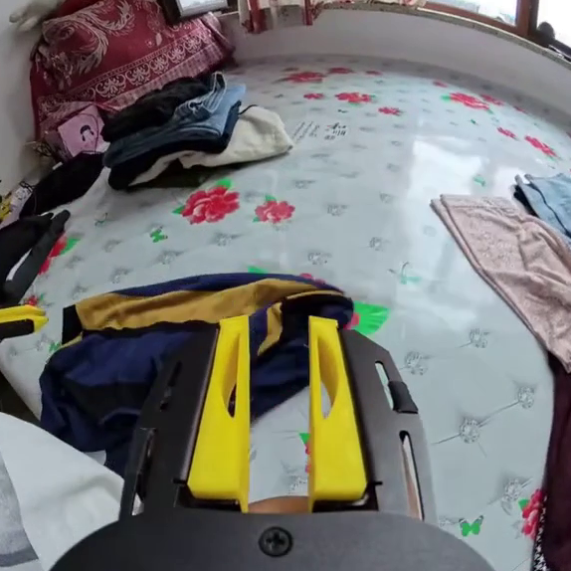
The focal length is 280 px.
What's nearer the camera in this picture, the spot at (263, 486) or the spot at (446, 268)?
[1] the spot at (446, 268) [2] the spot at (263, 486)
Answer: 2
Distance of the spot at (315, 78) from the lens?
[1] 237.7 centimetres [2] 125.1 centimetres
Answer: 2
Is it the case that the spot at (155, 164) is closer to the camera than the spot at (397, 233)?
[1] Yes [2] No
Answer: 2
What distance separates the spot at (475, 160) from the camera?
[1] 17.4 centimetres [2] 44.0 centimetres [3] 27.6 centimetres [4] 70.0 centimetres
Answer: 4
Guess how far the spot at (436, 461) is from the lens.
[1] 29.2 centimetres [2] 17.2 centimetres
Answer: 1
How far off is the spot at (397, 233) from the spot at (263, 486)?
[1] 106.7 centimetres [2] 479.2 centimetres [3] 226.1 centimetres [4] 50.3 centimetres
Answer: 4
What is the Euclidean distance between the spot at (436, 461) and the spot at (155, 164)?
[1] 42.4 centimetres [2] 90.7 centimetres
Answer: 2
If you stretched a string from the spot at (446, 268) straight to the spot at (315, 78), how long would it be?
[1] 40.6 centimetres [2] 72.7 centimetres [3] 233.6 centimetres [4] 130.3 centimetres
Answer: 4
